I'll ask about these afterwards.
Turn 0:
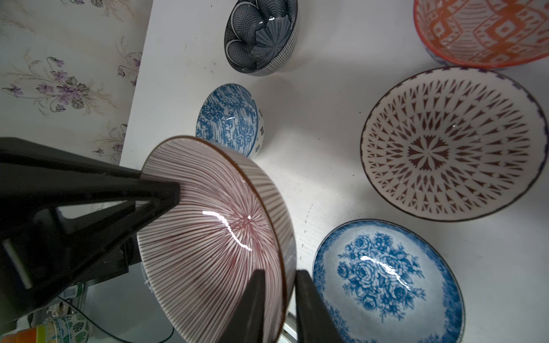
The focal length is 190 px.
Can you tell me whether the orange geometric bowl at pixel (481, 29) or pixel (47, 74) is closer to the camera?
The orange geometric bowl at pixel (481, 29)
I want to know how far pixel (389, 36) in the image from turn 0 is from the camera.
0.220m
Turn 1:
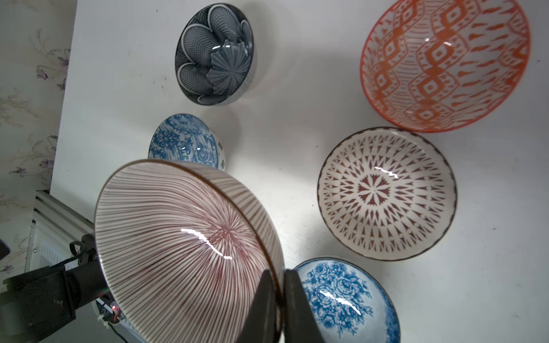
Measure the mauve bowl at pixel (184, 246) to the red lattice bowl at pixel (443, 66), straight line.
0.285m
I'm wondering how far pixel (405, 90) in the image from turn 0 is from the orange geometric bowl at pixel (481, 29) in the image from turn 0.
0.096m
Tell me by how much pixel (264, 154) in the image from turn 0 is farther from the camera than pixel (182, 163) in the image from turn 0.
0.173m
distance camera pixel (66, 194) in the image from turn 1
0.418m
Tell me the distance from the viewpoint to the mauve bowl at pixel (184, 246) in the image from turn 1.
0.136m
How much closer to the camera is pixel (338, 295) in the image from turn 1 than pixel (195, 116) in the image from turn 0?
0.142m
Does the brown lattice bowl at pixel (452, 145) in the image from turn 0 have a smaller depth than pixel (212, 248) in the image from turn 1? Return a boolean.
False
